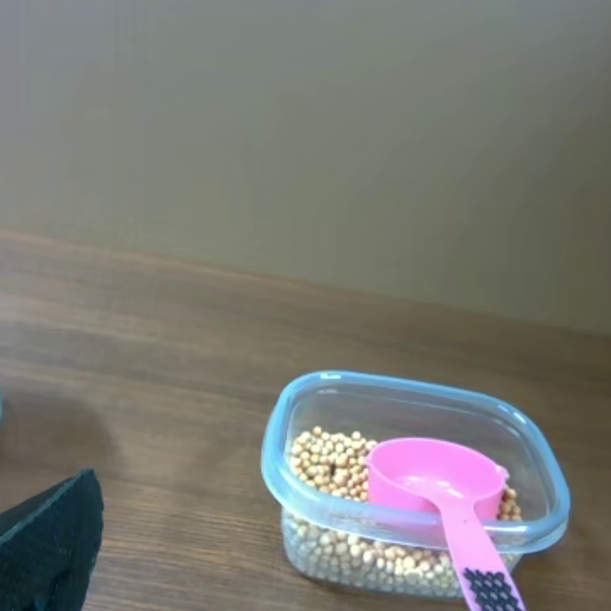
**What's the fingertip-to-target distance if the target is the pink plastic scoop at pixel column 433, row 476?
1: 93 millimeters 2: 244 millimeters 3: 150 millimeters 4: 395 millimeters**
2

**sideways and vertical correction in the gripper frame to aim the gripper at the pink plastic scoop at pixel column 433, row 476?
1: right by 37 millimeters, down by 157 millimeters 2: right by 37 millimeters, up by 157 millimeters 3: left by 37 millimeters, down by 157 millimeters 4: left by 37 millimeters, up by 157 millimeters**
1

